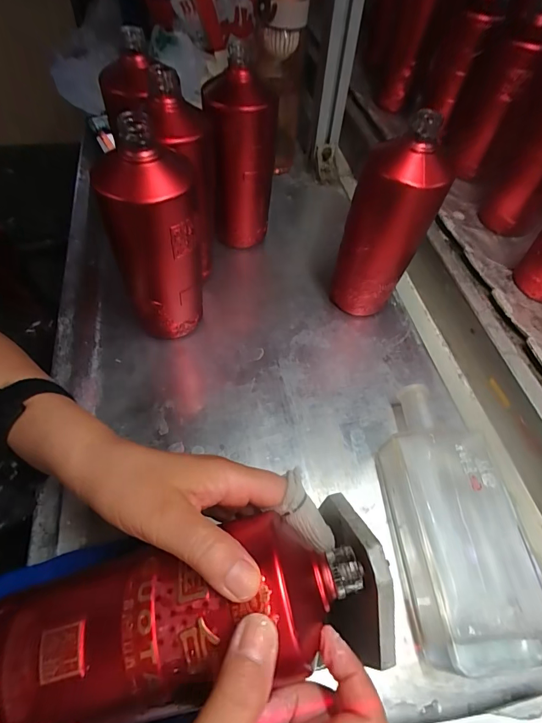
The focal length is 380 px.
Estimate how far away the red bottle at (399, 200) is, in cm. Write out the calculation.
Opposite edges: (438, 113), (340, 309)
Real size: about 23.2 cm
Size in the image = sqrt((438 - 340)^2 + (309 - 113)^2) = 219 px
Distance from the camera = focal length * real size / size in the image = 380 * 23.2 / 219 = 40.3 cm
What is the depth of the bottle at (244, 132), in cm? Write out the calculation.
Opposite edges: (232, 41), (257, 244)
Real size: about 24.9 cm
Size in the image = sqrt((257 - 232)^2 + (244 - 41)^2) = 205 px
Distance from the camera = focal length * real size / size in the image = 380 * 24.9 / 205 = 46.2 cm
